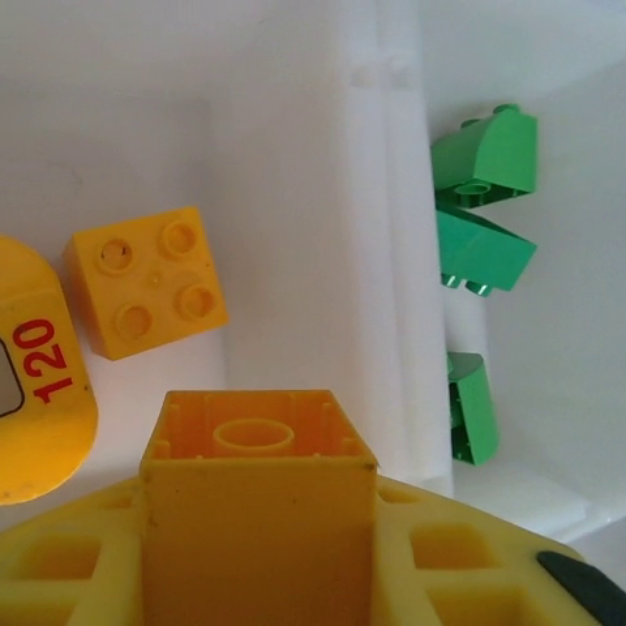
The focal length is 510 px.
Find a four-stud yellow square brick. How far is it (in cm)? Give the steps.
Location: (149, 281)
Opposite edges: (78, 302), (213, 261)
Size in pixels = sqrt((213 - 78)^2 + (302 - 261)^2) = 141 px
Real size: about 3.5 cm
Distance = focal length * real size / size in pixels = 510 * 3.5 / 141 = 12.7 cm
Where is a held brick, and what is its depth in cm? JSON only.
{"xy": [256, 515], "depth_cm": 6.5}
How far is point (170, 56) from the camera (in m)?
0.134
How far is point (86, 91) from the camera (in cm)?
15.0
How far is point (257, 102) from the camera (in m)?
0.135
